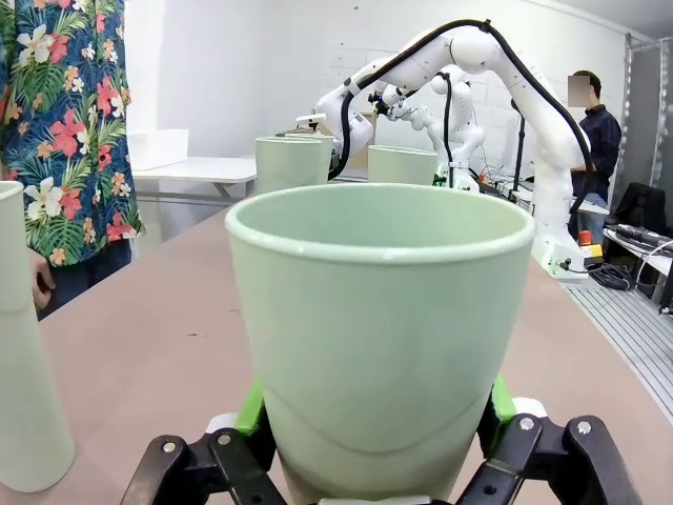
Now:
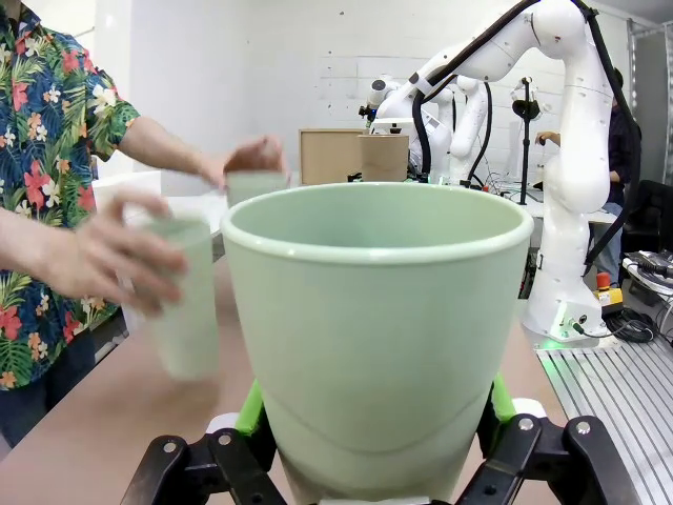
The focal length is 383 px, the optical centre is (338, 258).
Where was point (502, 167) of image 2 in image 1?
[496, 161]
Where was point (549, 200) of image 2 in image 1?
[538, 161]
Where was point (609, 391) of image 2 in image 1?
[592, 313]
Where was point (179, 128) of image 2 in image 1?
[198, 99]
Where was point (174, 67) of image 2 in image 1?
[198, 42]
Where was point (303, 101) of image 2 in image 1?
[312, 87]
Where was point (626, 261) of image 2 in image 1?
[606, 230]
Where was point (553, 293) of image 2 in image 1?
[542, 235]
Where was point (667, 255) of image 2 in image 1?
[644, 229]
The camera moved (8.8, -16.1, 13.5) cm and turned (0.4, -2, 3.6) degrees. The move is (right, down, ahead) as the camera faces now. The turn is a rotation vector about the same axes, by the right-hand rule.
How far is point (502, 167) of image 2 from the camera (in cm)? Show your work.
Match in image 1: (496, 161)
Lens distortion: too large to triangulate
Depth by eye ≈ 300.5 cm
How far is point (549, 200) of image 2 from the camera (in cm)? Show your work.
Match in image 1: (538, 161)
Lens distortion: too large to triangulate
Depth by eye ≈ 72.1 cm
